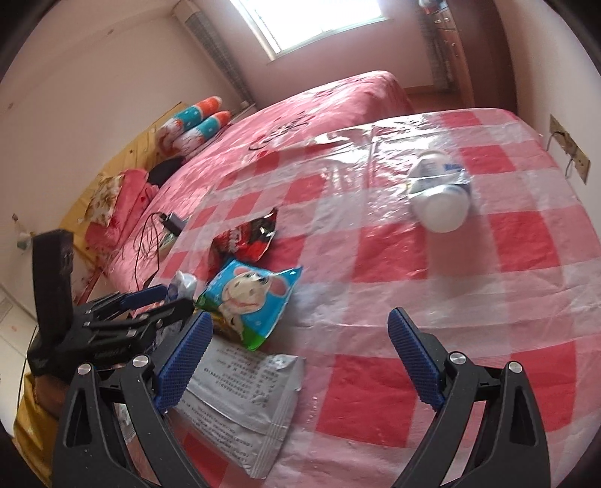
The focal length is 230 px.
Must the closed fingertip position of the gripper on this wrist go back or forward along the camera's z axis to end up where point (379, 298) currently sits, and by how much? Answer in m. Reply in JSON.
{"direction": "forward", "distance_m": 0.023}

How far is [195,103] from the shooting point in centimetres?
216.8

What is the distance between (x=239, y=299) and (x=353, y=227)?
0.118 meters

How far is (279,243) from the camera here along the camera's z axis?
245mm

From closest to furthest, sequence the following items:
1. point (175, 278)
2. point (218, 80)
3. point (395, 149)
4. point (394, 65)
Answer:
point (175, 278) → point (395, 149) → point (394, 65) → point (218, 80)

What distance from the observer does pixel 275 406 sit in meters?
0.123

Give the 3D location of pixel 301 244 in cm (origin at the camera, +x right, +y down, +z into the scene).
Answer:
(-0.1, -0.5, 22.8)

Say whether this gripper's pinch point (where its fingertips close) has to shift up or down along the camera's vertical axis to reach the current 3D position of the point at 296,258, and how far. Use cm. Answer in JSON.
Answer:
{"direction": "up", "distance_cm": 2.7}

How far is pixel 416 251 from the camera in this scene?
0.160 metres

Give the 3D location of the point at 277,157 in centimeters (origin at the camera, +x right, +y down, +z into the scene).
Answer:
(-4.6, -16.8, 40.1)

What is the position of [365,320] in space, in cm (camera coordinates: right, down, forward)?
(4.3, 4.8, 14.7)

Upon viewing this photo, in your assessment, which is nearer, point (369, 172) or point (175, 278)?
point (175, 278)

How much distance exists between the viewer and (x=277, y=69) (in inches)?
83.58

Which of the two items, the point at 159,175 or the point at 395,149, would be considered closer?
the point at 395,149

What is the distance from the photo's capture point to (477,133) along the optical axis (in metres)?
0.201

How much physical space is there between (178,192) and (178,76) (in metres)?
2.069

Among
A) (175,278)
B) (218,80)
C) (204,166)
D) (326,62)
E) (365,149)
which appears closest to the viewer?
(175,278)

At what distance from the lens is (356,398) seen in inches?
4.55

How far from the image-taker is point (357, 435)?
0.325ft

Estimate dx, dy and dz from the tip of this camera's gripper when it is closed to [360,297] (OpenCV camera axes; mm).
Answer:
(40, -2, 31)

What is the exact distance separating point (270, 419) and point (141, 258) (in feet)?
3.147

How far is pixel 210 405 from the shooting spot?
0.128m

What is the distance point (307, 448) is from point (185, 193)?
1.163 meters

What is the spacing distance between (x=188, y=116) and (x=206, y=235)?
1943 millimetres

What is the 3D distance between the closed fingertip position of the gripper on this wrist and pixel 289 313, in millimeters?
55

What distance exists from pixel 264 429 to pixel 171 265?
32.9 cm

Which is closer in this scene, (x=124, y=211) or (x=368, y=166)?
(x=368, y=166)
